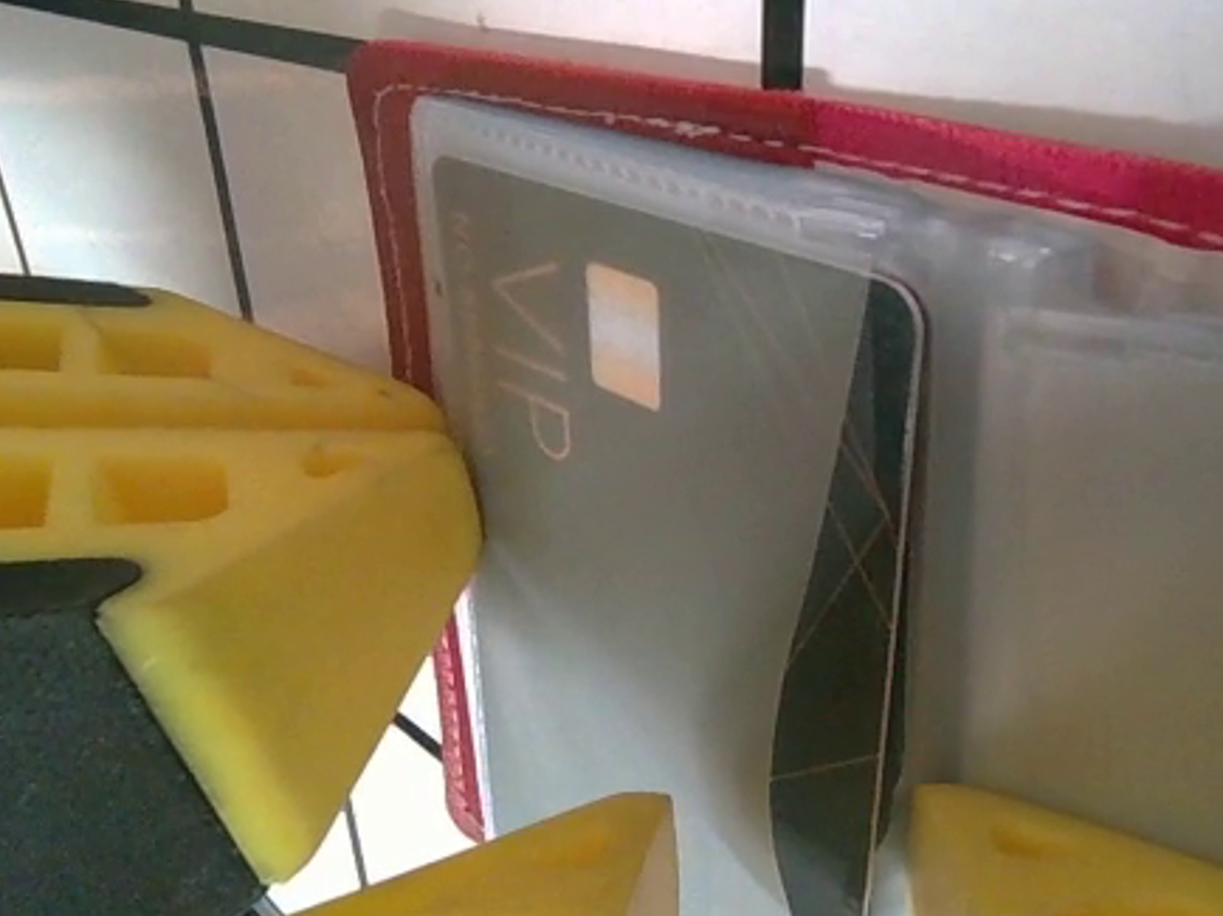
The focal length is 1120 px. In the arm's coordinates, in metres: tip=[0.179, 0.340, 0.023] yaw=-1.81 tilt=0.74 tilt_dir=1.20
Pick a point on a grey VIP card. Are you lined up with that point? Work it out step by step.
Grey VIP card: pixel (657, 565)
Spot straight below the gripper: (817, 825)
Offset right in the image ≈ -0.019 m
Offset up in the image ≈ 0.018 m
Image right, in the arm's axes = (cos(yaw), sin(yaw)) = (cos(-1.81), sin(-1.81)) = (-0.237, -0.972)
Image up, in the arm's axes = (-sin(yaw), cos(yaw)) = (0.972, -0.237)
Move = offset right * image right + offset up * image up = -0.019 * (-0.237, -0.972) + 0.018 * (0.972, -0.237) = (0.022, 0.014) m
New position = tip + move = (0.179, 0.340) + (0.022, 0.014) = (0.201, 0.354) m
Length of the move = sqrt(0.022^2 + 0.014^2) = 0.026 m
Lined up (within 0.02 m)? 0.026 >= 0.02, so no
